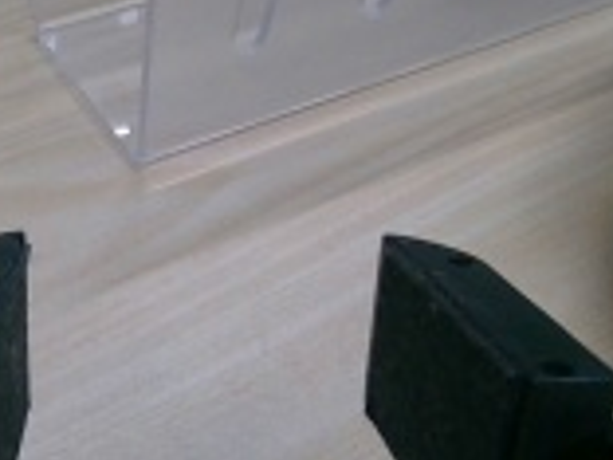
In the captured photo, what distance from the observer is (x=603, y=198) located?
0.803 ft

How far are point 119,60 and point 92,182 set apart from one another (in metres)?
0.05

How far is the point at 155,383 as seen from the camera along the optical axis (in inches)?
6.95

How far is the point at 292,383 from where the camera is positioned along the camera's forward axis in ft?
0.60

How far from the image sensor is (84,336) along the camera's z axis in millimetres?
181

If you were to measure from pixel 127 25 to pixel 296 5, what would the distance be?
0.07m

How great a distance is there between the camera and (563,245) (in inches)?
9.03

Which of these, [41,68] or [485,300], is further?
[41,68]

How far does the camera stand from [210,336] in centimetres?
18.8

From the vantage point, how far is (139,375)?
17.7 cm

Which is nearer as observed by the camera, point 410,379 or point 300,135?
point 410,379

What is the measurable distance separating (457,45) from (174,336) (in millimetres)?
133

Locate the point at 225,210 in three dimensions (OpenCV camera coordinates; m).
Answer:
(-0.021, -0.005, 0.215)

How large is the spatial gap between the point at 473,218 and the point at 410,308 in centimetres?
13.2

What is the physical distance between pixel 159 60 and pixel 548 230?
10.8cm

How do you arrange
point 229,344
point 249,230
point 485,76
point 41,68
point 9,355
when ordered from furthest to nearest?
1. point 485,76
2. point 41,68
3. point 249,230
4. point 229,344
5. point 9,355

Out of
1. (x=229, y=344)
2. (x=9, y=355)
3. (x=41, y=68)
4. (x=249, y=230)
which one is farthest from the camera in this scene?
(x=41, y=68)

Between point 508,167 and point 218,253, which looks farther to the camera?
point 508,167

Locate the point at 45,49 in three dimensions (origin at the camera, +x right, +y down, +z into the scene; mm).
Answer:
(-75, -52, 242)

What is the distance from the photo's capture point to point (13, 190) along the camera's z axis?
0.673 feet

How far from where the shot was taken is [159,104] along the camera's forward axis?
205 millimetres

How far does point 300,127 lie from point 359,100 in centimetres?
2.2

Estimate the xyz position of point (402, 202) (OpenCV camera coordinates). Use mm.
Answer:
(24, -7, 229)
